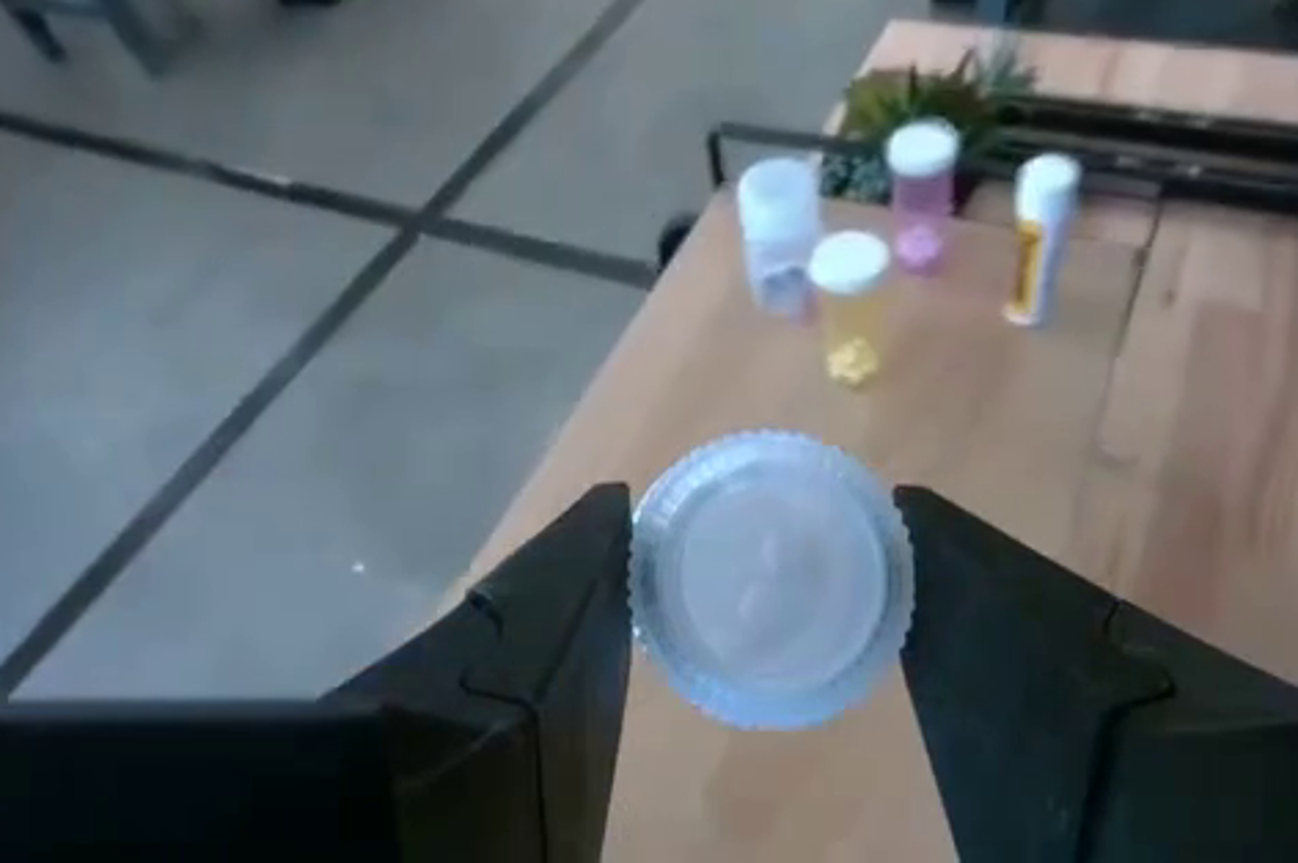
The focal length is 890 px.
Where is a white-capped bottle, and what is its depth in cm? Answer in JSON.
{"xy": [768, 573], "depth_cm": 9.2}
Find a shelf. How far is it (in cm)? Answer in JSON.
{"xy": [1018, 397], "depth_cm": 33.6}
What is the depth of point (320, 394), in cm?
181.3
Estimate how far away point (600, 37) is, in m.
2.59
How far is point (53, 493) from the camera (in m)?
1.76
